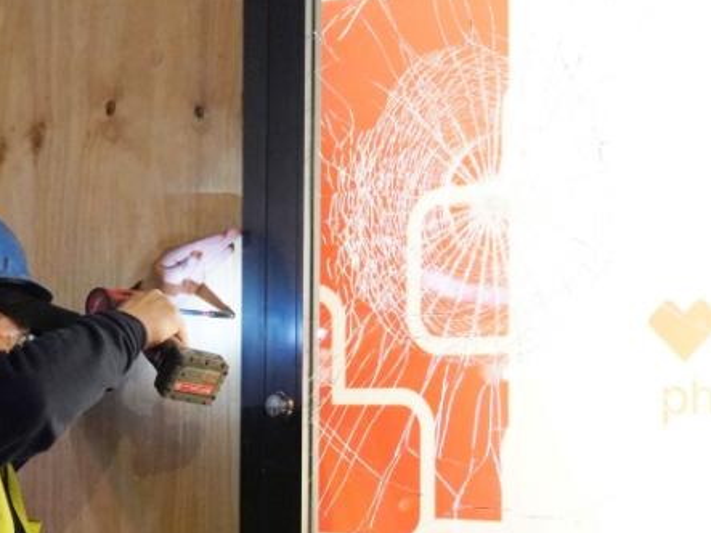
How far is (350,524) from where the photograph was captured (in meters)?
2.32

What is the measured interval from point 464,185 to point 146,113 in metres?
0.67

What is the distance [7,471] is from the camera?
83.9 inches

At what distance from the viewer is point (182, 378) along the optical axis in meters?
2.23

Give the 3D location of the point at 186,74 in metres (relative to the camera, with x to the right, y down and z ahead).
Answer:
(-0.32, -0.37, 2.48)

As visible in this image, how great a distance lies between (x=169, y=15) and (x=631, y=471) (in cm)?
121

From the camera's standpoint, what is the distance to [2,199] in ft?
8.73

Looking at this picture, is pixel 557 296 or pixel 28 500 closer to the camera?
pixel 557 296

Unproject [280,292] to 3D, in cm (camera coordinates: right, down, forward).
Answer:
(-14, 5, 236)

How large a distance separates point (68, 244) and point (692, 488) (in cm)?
128

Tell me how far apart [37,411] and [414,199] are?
798mm

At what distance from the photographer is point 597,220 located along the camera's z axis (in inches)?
85.0

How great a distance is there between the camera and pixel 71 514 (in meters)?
2.52

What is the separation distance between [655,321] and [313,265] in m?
0.62

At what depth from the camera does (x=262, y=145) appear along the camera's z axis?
2.39 metres

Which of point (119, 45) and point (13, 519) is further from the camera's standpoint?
point (119, 45)

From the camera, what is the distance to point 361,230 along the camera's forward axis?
2356 millimetres

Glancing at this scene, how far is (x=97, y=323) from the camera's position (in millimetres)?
2028

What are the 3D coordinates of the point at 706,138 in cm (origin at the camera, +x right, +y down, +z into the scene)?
(54, -20, 209)

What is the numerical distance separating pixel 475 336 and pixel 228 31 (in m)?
0.75

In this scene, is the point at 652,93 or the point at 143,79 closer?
the point at 652,93
